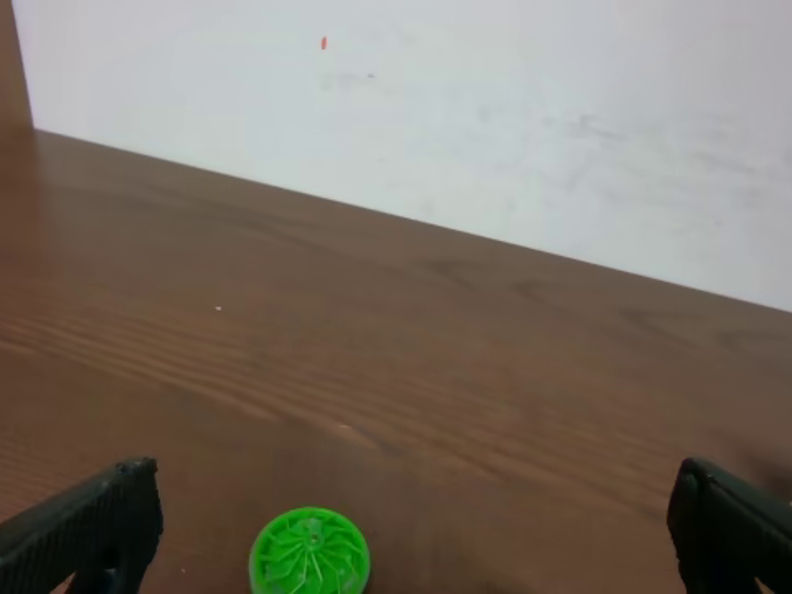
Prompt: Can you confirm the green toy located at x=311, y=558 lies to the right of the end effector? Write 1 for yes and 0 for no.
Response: 0

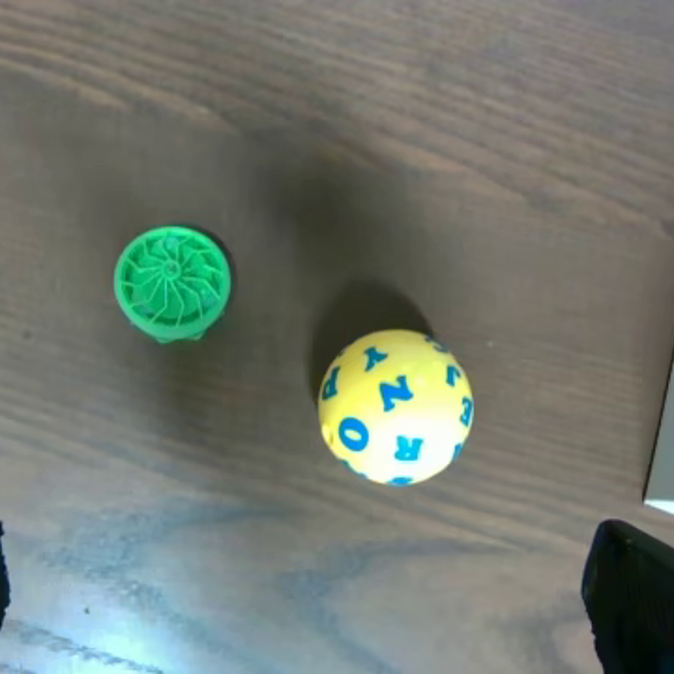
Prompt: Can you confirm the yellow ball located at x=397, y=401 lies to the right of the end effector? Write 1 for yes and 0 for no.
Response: 1

